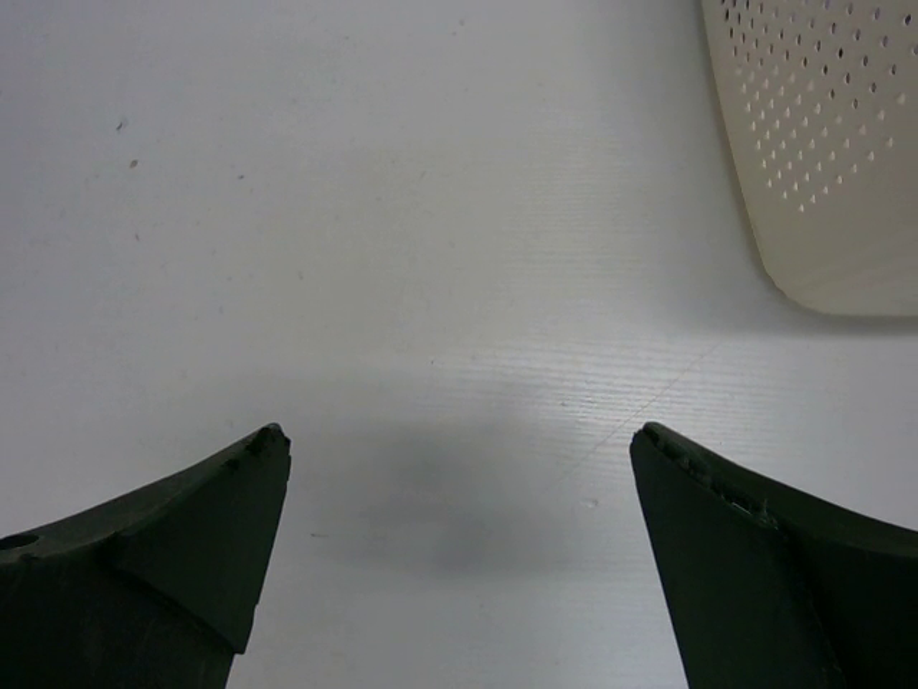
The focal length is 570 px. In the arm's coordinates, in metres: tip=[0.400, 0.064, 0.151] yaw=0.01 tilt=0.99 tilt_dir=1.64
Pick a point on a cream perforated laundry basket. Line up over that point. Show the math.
Cream perforated laundry basket: pixel (818, 75)
Going straight down, the gripper lands at: (489, 435)
Offset right in the image ≈ 0.133 m
Offset up in the image ≈ 0.135 m
Image right, in the arm's axes = (cos(yaw), sin(yaw)) = (cos(0.01), sin(0.01)) = (1.000, 0.010)
Image up, in the arm's axes = (-sin(yaw), cos(yaw)) = (-0.010, 1.000)
Move = offset right × image right + offset up × image up = 0.133 × (1.000, 0.010) + 0.135 × (-0.010, 1.000) = (0.132, 0.136) m
New position = tip + move = (0.400, 0.064) + (0.132, 0.136) = (0.532, 0.200) m
Length of the move = √(0.132² + 0.136²) = 0.190 m
Lined up to begin with (within 0.02 m)? 0.190 ≥ 0.02, so no
